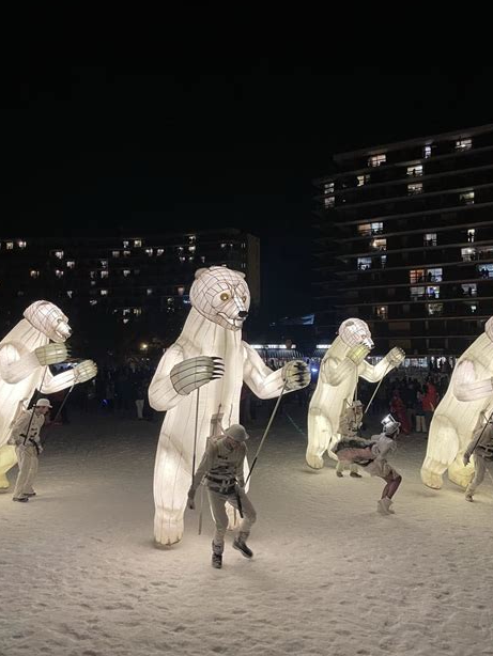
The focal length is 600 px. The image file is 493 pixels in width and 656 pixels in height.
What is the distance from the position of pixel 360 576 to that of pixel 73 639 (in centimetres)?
260

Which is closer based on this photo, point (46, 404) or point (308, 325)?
point (46, 404)

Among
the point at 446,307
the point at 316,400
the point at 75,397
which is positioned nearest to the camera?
the point at 316,400

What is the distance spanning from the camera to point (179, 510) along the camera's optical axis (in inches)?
246

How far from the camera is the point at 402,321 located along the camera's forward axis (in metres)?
50.8

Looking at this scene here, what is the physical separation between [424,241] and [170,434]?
157 feet

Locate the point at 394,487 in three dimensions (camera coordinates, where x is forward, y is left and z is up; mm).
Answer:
(7678, -1874, -2030)

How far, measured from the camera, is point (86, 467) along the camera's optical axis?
34.7ft

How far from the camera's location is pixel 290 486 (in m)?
9.32

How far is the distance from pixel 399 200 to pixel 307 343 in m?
16.0

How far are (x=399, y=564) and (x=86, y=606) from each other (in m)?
2.95

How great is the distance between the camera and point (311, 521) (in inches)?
290

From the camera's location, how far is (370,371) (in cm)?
1073

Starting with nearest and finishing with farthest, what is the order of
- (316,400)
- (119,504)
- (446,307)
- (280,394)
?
(280,394) < (119,504) < (316,400) < (446,307)

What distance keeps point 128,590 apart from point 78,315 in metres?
44.5

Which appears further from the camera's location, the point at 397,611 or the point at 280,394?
the point at 280,394

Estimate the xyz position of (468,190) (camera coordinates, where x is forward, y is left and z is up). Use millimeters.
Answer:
(48495, -17860, 11032)

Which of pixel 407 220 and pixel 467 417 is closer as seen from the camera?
pixel 467 417

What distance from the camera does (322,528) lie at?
7.11 m

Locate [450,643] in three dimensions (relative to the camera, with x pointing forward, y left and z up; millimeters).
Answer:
(4297, -1451, -2245)

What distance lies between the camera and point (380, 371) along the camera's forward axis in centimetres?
1058

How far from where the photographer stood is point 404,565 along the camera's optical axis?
5.85 metres

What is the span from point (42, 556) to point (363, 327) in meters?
6.24
